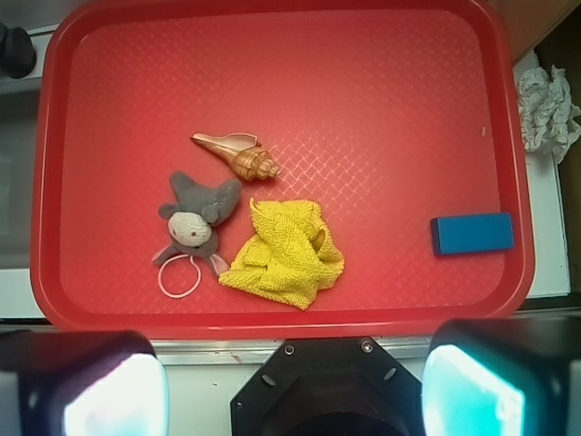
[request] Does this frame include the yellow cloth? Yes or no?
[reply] Yes
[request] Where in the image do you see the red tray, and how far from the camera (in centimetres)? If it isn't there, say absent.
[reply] (277, 0), 30.2 cm
